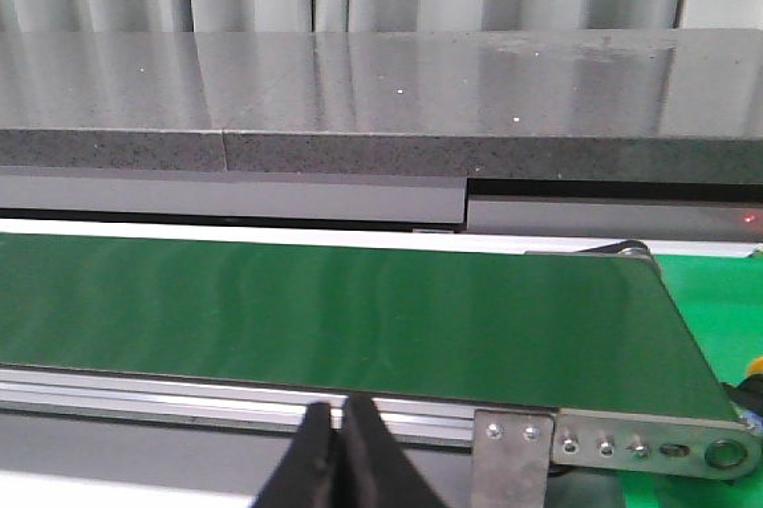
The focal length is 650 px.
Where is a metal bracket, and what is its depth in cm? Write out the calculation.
Location: (511, 438)
Edges: (472, 465), (547, 473)
Size in pixels = √((547 − 472)² + (473 − 465)²) = 75 px
Real size ≈ 3.3 cm
Depth = focal length × real size ÷ size in pixels = 650 × 3.3 ÷ 75 = 28.6 cm
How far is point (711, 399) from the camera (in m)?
0.29
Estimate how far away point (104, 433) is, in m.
0.39
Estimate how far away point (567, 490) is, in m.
0.34
